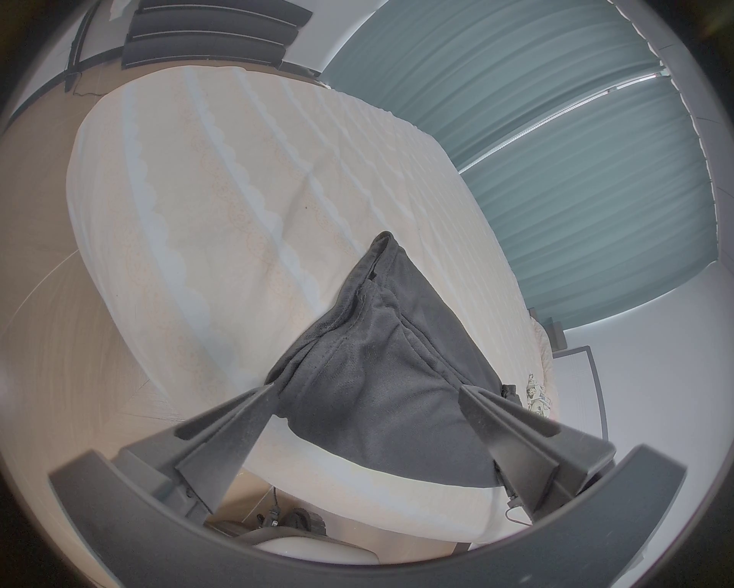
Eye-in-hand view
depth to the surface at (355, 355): 5.7 inches
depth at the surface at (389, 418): 6.0 inches
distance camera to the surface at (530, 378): 27.1 inches
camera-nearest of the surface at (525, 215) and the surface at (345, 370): the surface at (345, 370)
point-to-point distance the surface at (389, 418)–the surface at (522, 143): 70.1 inches
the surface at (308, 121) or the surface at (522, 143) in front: the surface at (308, 121)
